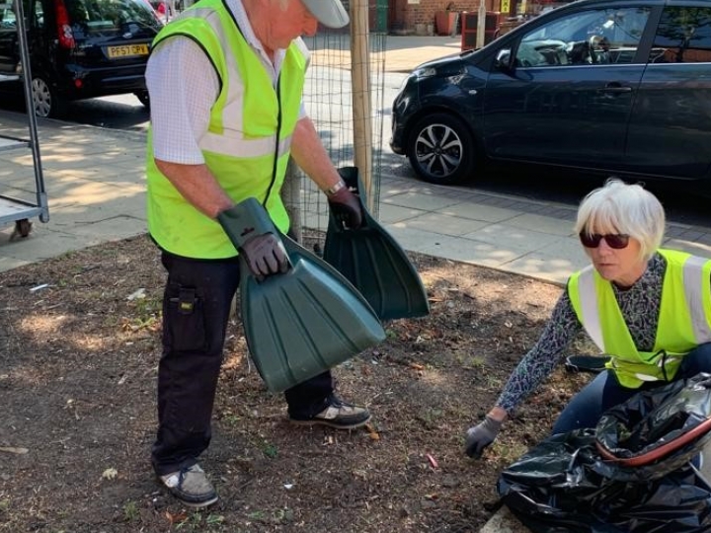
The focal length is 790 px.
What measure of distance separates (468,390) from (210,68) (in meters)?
1.83

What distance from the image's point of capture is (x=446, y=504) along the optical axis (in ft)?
8.65

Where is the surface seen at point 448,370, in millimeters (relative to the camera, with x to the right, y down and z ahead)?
(413, 462, 3530)

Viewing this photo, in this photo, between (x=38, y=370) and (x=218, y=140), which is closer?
(x=218, y=140)

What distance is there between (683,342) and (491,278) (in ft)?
7.01

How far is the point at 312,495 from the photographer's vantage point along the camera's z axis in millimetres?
2658

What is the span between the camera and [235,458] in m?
2.85

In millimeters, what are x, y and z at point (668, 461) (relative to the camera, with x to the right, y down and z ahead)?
(843, 526, 2160)

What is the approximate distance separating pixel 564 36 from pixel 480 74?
741 millimetres

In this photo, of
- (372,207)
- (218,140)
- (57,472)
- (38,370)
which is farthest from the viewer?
(372,207)

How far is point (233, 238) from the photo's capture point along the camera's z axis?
2.17 m

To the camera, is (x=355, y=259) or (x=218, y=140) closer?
(x=218, y=140)

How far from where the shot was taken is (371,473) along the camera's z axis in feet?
9.16

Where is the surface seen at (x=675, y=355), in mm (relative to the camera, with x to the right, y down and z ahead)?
(1036, 289, 2590)

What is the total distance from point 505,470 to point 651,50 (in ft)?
15.0

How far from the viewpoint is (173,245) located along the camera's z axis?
237 centimetres

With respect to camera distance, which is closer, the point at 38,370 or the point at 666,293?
the point at 666,293

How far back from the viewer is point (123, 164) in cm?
754

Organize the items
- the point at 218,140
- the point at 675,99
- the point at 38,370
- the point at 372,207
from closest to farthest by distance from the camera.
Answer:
the point at 218,140 < the point at 38,370 < the point at 372,207 < the point at 675,99

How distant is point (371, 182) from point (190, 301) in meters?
1.96

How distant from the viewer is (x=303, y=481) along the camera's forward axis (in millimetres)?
2737

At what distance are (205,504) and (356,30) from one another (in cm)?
216

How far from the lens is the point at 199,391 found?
2471mm
